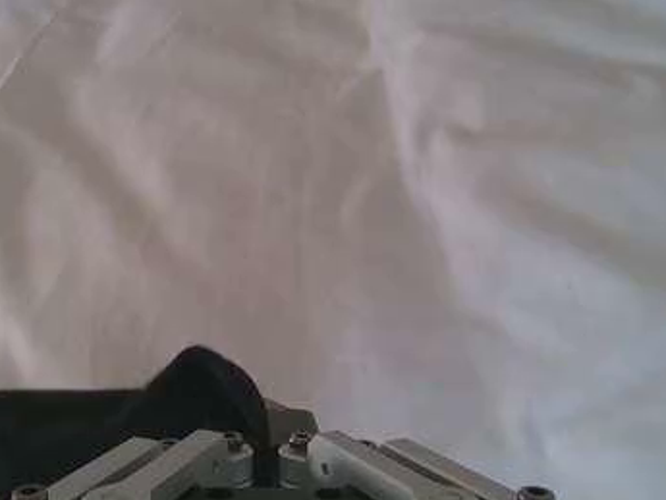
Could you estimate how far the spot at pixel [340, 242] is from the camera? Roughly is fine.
422 millimeters
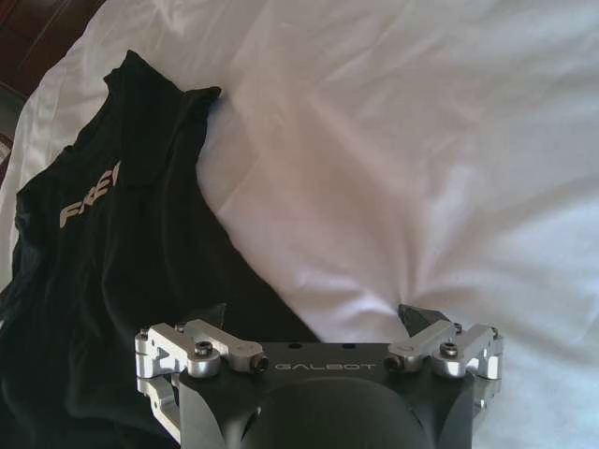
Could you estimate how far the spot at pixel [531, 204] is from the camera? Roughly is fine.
195 millimeters
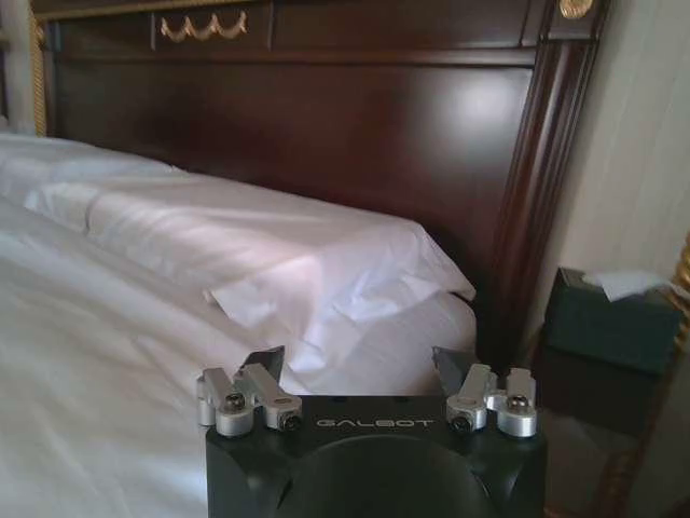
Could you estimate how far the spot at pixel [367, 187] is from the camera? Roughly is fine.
970 millimeters
